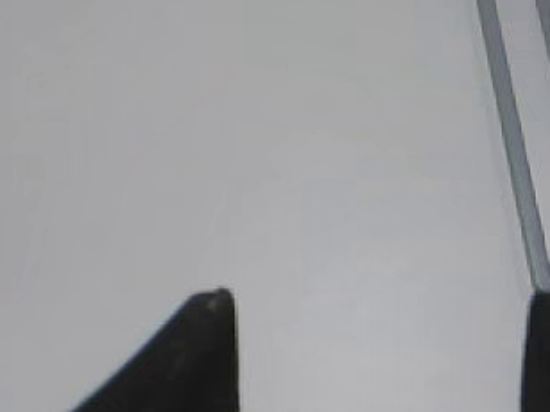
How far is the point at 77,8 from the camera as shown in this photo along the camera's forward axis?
0.47 m

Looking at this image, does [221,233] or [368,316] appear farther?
[221,233]

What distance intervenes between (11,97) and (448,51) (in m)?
0.22

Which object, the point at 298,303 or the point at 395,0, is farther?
the point at 395,0

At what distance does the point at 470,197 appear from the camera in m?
0.39

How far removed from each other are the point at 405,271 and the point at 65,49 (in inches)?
8.44

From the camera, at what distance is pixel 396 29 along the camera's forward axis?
0.43m

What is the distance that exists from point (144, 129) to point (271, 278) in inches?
4.02

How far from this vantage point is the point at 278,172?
412 mm

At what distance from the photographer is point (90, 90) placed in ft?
1.48

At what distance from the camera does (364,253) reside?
38.8 centimetres

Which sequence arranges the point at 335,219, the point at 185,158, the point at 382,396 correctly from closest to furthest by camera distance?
the point at 382,396
the point at 335,219
the point at 185,158

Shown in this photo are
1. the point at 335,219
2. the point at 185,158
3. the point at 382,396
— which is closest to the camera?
the point at 382,396

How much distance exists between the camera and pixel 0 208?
1.425ft

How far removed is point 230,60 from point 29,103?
0.10 metres

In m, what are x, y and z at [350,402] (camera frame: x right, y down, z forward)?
(0.031, 0.079, 0.366)

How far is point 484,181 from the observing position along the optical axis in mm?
389

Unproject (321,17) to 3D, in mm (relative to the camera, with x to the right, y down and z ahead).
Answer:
(23, -96, 440)

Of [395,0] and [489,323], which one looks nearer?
[489,323]

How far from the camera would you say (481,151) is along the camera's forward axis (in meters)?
0.40

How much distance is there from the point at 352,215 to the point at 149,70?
0.435 feet

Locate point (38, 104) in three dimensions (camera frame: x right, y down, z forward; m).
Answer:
(-0.118, -0.051, 0.453)

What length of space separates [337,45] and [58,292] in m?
0.17
